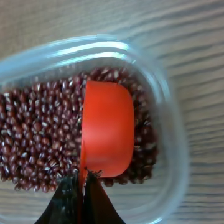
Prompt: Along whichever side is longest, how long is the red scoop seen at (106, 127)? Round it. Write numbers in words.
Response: six centimetres

